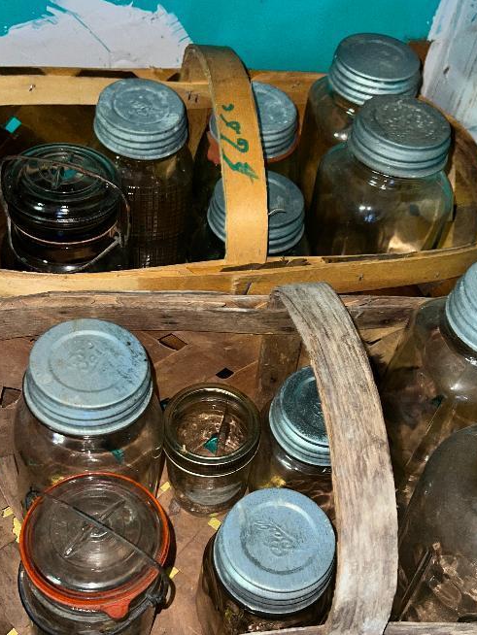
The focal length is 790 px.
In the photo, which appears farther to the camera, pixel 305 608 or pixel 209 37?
pixel 209 37

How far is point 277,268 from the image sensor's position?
0.71 meters

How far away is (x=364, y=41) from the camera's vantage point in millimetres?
885

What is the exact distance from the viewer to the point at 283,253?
2.61 feet

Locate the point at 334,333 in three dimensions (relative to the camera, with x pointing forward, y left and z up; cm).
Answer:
(59, -7, -1)

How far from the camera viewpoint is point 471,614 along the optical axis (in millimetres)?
607

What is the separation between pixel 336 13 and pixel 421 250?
32cm

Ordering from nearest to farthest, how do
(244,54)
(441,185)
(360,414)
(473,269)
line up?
(360,414)
(473,269)
(441,185)
(244,54)

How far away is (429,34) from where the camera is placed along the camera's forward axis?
3.18ft

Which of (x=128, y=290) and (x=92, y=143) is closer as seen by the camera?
(x=128, y=290)

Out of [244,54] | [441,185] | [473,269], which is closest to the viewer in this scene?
[473,269]

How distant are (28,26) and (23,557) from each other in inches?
23.4

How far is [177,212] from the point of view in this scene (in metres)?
0.86

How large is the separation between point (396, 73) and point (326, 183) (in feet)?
0.46

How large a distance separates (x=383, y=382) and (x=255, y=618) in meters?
0.29

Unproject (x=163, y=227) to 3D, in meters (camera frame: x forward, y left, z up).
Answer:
(0.85, 0.08, 0.09)

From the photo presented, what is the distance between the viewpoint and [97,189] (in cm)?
75

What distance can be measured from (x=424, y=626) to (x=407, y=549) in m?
0.12

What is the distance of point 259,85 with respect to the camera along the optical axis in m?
0.87

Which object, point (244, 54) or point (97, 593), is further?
point (244, 54)

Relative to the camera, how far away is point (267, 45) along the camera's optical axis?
96cm

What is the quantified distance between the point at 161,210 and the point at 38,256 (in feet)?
0.47

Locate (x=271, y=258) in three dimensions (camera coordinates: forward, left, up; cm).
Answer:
(72, -3, 5)
